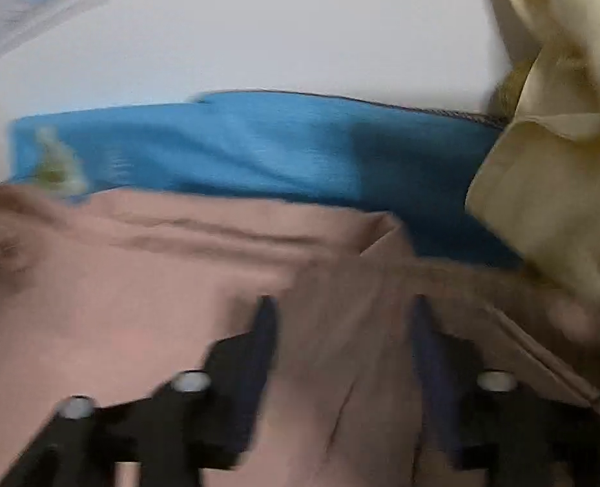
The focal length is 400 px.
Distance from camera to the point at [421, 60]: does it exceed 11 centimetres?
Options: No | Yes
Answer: Yes
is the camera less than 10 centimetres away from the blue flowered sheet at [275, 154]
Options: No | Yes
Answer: No
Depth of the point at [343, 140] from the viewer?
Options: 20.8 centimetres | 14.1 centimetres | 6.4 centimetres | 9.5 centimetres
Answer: 20.8 centimetres
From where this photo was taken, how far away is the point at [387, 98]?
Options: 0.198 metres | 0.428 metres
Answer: 0.198 metres
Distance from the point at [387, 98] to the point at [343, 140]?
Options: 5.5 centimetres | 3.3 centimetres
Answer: 3.3 centimetres
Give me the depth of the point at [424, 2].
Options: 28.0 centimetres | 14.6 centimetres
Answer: 14.6 centimetres
